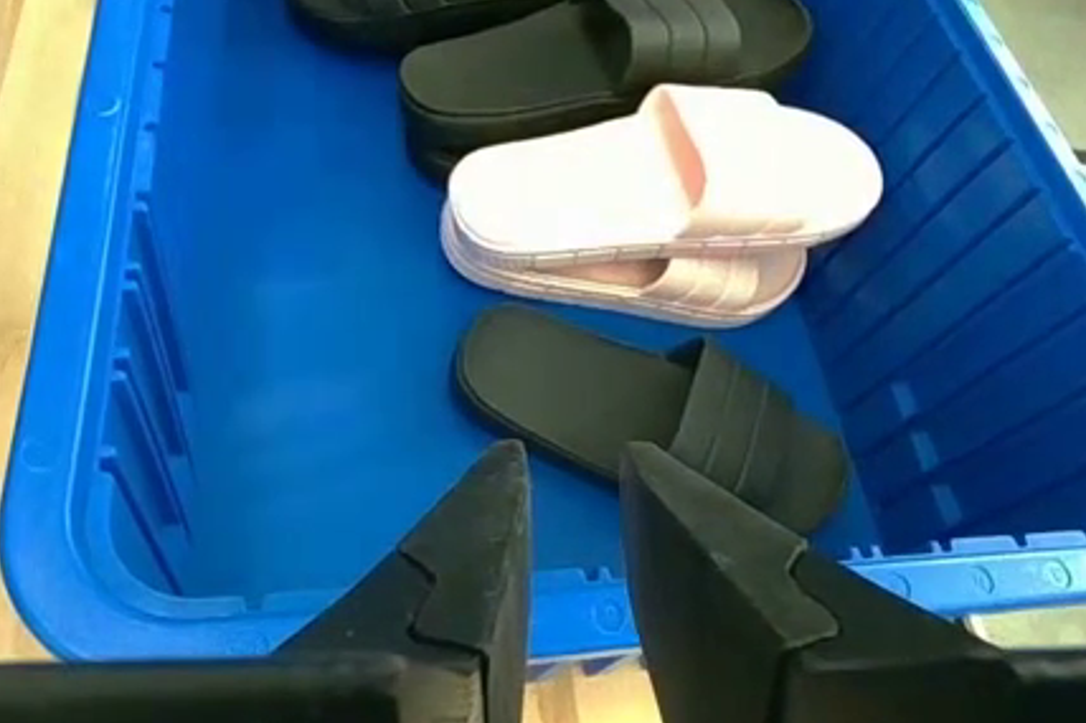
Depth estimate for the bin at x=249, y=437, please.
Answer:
17 in
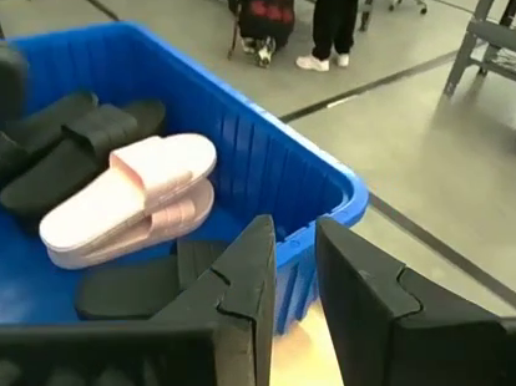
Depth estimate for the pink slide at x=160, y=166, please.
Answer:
21 in
